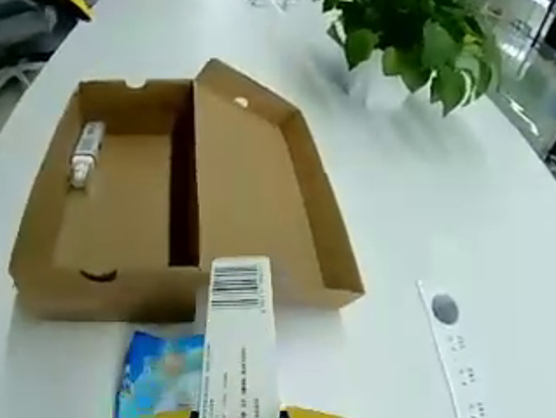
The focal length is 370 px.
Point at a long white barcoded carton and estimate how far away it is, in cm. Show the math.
Position in the image: (240, 401)
Edges: (201, 385), (277, 385)
Apparent span = 277 − 201 = 76 px
True span ≈ 2.7 cm
Depth = focal length × true span ÷ apparent span = 370 × 2.7 ÷ 76 = 13.1 cm
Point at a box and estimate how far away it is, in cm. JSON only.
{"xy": [208, 170], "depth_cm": 34.5}
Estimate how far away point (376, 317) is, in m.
0.369
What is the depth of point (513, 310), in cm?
40.0
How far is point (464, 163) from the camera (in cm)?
59.0
